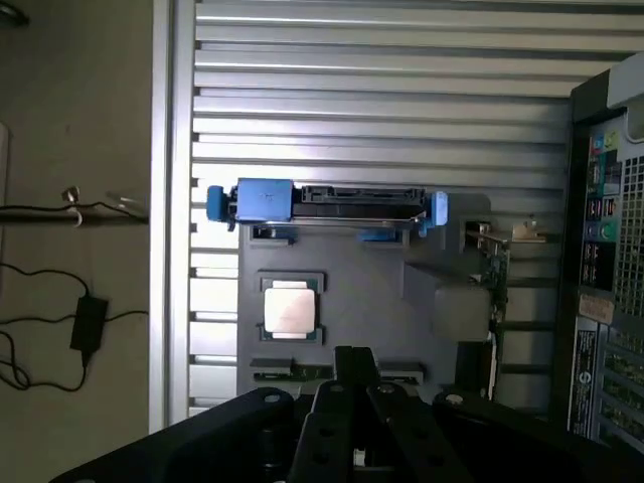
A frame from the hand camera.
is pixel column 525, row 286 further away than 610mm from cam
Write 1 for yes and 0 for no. 0
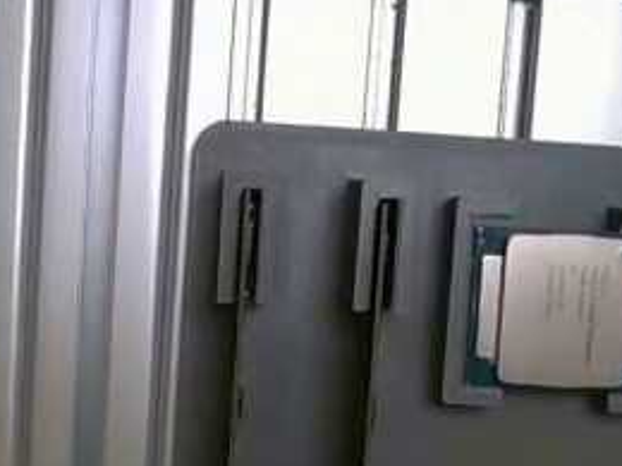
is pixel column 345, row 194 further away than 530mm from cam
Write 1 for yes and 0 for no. 0
